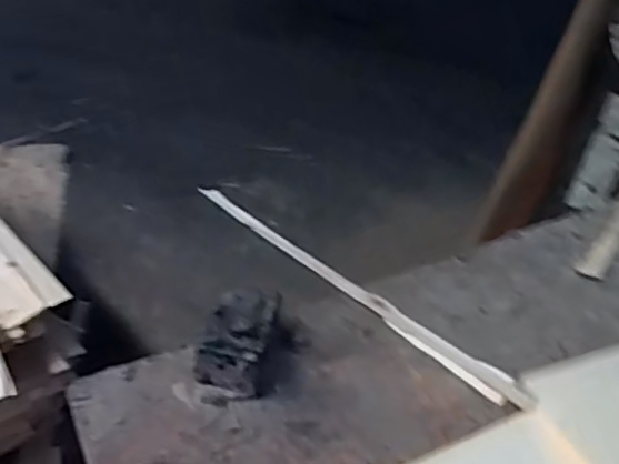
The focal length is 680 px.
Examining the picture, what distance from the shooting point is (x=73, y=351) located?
1339mm

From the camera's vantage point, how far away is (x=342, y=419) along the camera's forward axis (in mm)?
729

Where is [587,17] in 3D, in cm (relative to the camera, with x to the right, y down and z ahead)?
(47.9, -37.1, 116.3)

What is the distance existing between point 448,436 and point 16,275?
928 millimetres

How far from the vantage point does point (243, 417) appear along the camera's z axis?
719 millimetres

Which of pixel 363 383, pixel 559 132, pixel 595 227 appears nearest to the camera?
pixel 363 383

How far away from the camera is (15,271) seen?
1.32 meters

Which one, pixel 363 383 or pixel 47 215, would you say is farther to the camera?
pixel 47 215

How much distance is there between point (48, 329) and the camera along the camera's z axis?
1.32 meters

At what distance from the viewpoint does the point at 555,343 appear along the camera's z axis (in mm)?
848

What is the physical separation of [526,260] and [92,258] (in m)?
1.34

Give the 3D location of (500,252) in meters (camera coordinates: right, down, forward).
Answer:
(0.267, 0.028, 0.967)

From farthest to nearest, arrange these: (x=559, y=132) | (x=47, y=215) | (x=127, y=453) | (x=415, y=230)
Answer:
(x=415, y=230) → (x=47, y=215) → (x=559, y=132) → (x=127, y=453)

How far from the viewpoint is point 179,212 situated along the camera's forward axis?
208.6cm

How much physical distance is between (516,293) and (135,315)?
1.14m

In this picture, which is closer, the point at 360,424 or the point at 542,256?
the point at 360,424

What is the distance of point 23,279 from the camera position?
1.31 meters

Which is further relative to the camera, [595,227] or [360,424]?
[595,227]

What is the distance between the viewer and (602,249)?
0.97m

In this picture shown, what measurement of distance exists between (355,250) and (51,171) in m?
1.07

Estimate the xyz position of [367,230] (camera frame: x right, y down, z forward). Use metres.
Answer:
(0.200, -0.008, 2.377)

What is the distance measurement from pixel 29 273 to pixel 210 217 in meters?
0.71

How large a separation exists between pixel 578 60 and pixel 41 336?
3.633ft
